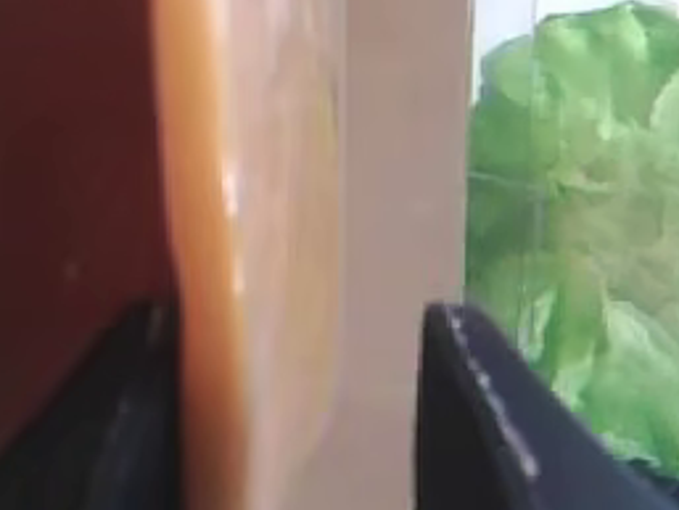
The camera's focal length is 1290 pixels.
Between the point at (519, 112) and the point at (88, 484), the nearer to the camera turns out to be the point at (88, 484).
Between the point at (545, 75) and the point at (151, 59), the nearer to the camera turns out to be the point at (151, 59).
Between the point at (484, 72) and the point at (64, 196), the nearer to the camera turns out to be the point at (64, 196).
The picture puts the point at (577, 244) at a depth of 31.8 cm.
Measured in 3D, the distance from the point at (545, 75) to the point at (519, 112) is 1.1 cm.
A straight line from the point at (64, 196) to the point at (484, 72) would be 17.7 cm long.
